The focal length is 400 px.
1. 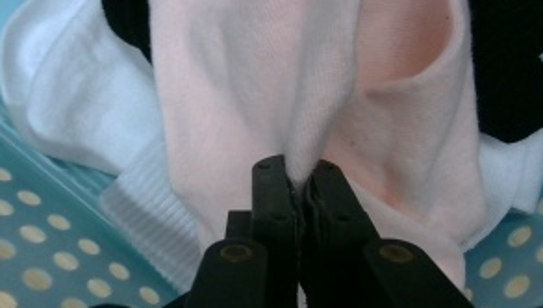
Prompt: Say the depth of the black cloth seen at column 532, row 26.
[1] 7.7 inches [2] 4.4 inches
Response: [2]

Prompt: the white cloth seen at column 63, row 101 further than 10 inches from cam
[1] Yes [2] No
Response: [2]

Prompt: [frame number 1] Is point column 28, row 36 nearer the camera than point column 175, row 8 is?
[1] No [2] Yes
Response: [1]

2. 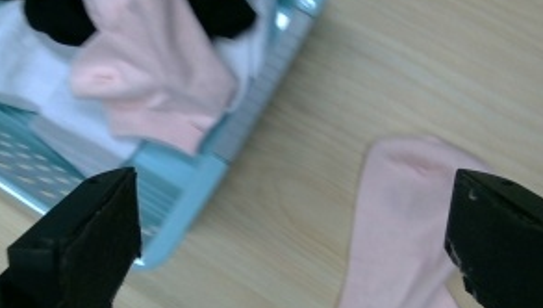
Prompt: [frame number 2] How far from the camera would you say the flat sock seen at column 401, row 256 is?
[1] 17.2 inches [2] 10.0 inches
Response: [2]

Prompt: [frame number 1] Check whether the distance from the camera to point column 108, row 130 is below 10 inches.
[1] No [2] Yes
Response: [2]

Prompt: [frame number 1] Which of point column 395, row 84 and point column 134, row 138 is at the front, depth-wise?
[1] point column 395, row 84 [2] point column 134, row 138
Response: [1]

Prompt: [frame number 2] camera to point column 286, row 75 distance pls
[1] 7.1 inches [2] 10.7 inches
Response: [2]

